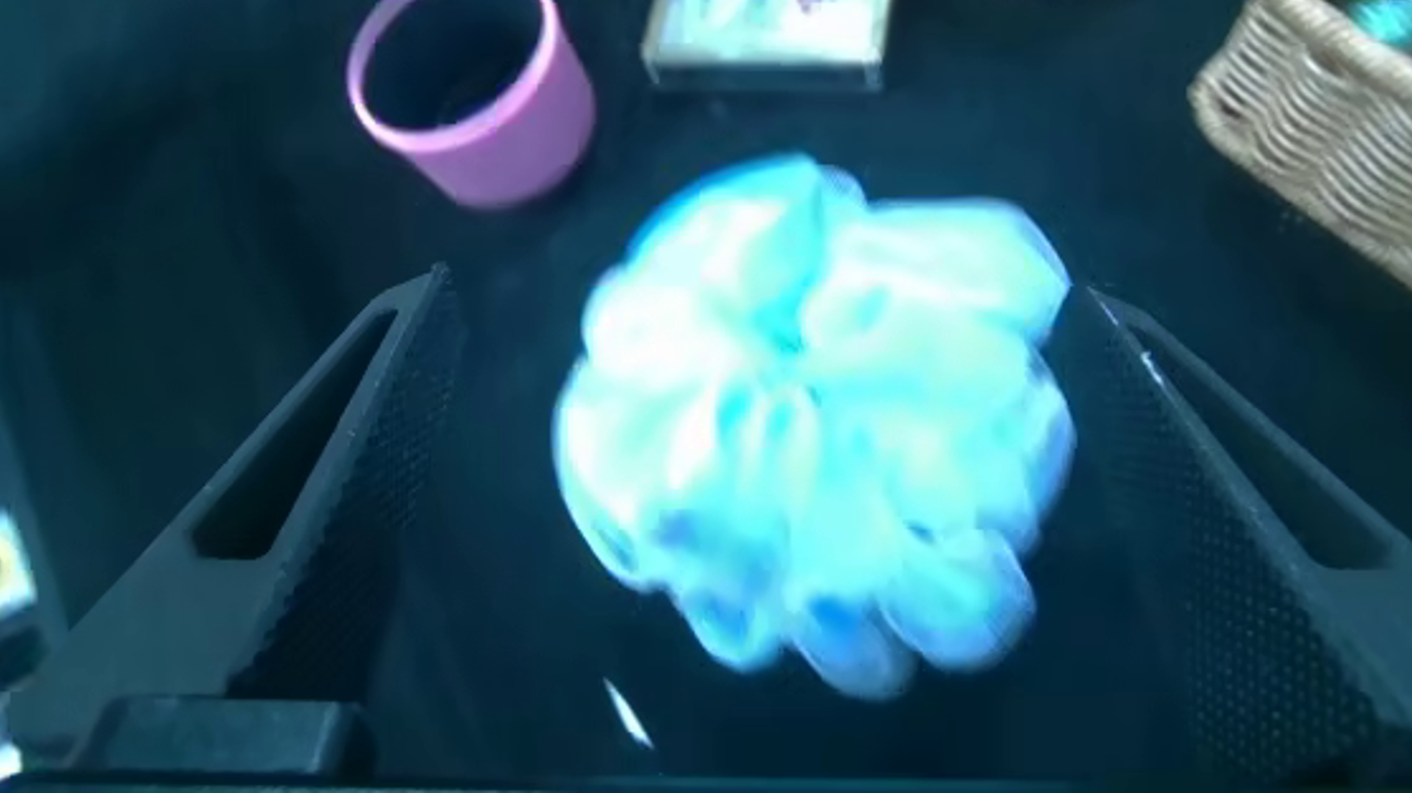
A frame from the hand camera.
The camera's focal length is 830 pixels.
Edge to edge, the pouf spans 5 inches.
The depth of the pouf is 7 inches.
